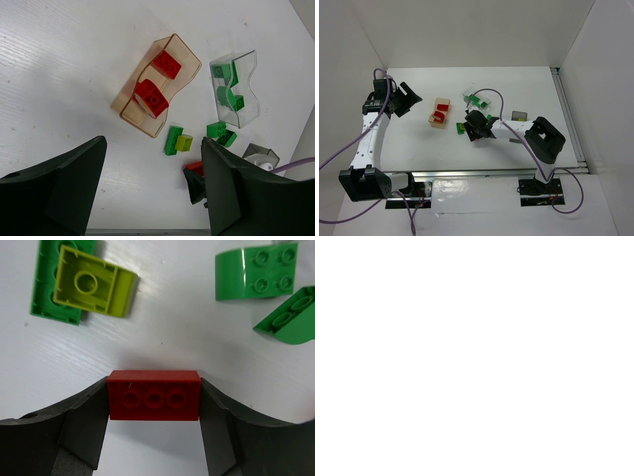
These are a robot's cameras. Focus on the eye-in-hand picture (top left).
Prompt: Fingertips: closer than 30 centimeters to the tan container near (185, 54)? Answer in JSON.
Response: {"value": true}

